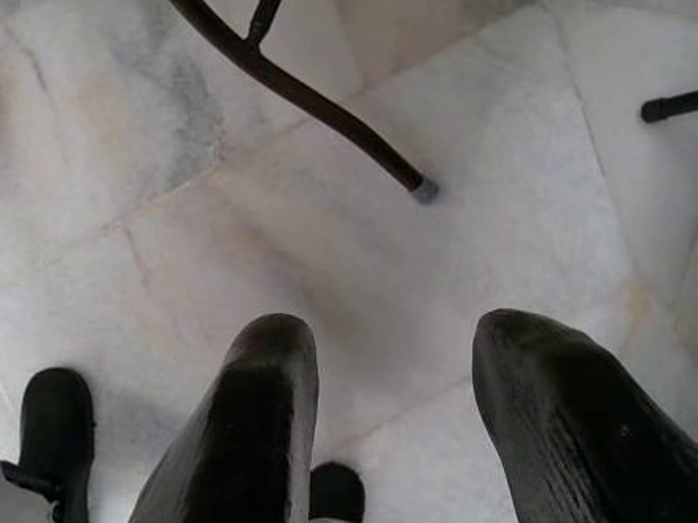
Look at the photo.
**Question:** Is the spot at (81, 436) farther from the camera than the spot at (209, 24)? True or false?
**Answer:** True

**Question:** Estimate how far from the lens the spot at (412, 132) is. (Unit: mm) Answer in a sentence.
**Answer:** The estimated depth of the spot at (412, 132) from the camera is 704 millimeters.

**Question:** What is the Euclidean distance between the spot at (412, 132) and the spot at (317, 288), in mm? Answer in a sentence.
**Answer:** Measured point to point, the spot at (412, 132) and the spot at (317, 288) are 198 millimeters apart.

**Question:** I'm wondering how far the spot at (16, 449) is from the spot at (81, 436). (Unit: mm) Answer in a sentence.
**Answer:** A straight line from the spot at (81, 436) to the spot at (16, 449) would be 79 millimeters long.

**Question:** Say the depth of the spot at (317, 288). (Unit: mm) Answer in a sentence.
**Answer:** Seen from the camera, the spot at (317, 288) lies at a depth of 669 millimeters.

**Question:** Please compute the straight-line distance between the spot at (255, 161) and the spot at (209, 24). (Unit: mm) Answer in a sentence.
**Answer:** Taking depth into account, the spot at (255, 161) and the spot at (209, 24) are 186 millimeters apart.

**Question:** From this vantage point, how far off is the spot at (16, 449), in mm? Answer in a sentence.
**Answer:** The spot at (16, 449) is at a depth of 632 millimeters.

